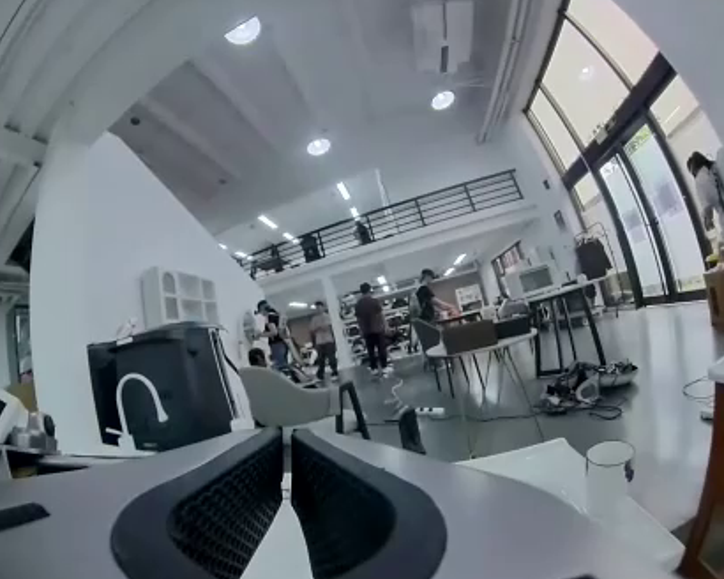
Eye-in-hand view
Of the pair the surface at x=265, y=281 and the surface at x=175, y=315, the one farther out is the surface at x=265, y=281.
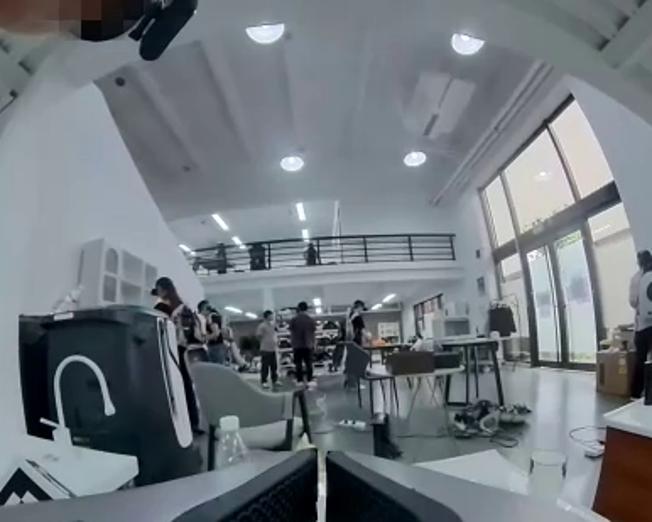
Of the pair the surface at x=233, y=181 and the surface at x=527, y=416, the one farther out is the surface at x=233, y=181.
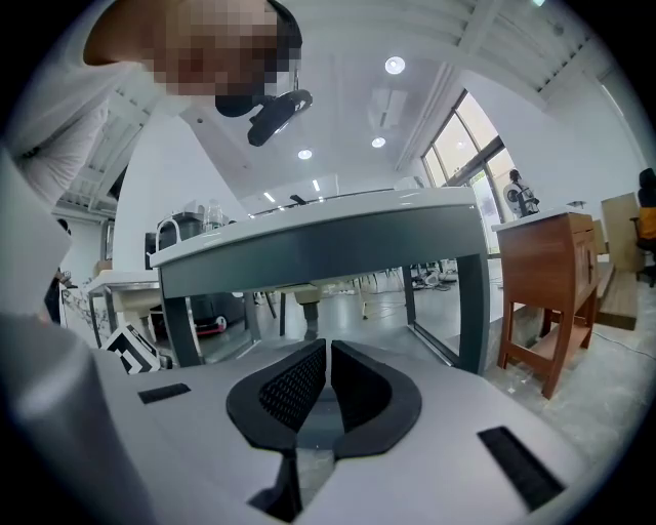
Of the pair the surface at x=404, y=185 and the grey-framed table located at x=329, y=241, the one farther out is the surface at x=404, y=185.
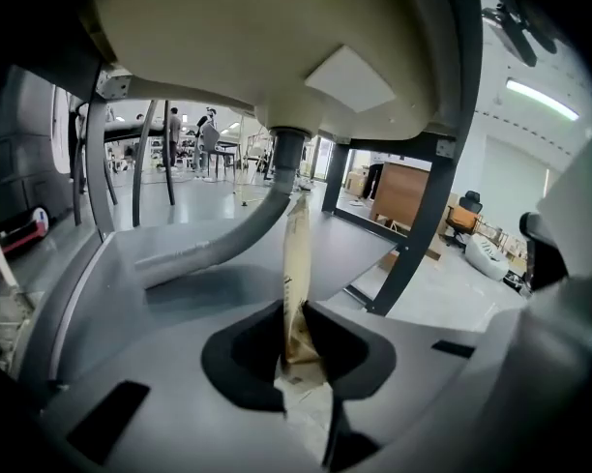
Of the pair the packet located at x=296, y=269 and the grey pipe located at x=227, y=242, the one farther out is the grey pipe.
